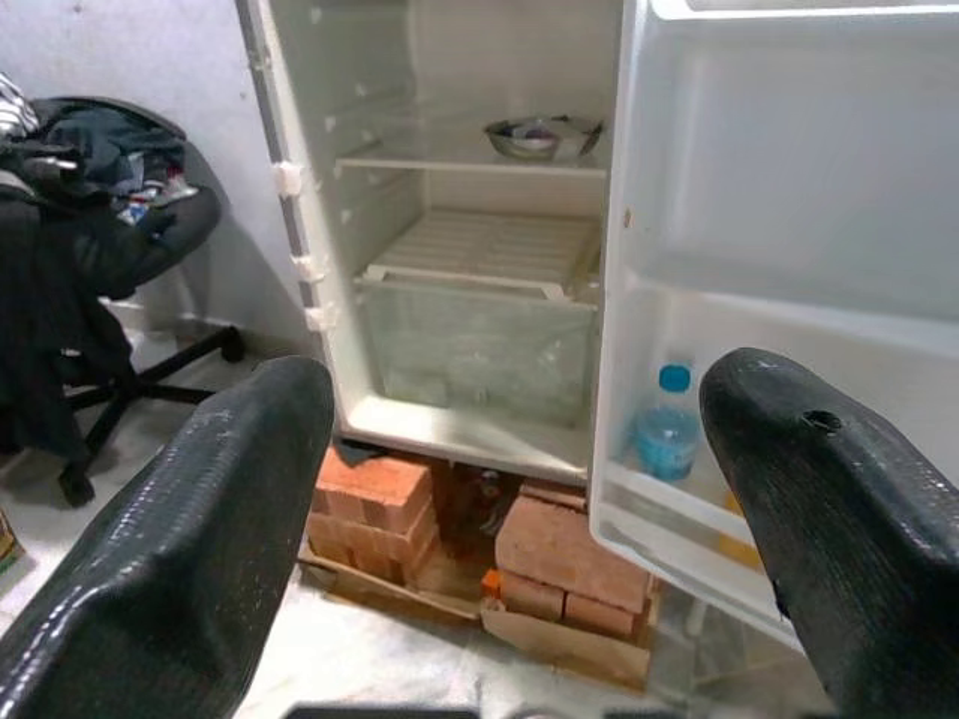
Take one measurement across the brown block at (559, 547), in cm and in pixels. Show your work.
Real size: about 19.8 cm
Edge pixels: (501, 528), (648, 576)
Size in the image = sqrt((648 - 501)^2 + (576 - 528)^2) = 155 px
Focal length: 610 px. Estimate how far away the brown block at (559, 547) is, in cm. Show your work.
Depth = focal length * real size / size in the image = 610 * 19.8 / 155 = 77.9 cm
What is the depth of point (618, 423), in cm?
60.9
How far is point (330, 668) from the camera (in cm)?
86.7
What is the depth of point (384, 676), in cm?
85.3
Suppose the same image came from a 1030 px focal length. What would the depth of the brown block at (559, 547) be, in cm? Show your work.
Depth = focal length * real size / size in the image = 1030 * 19.8 / 155 = 131.6 cm
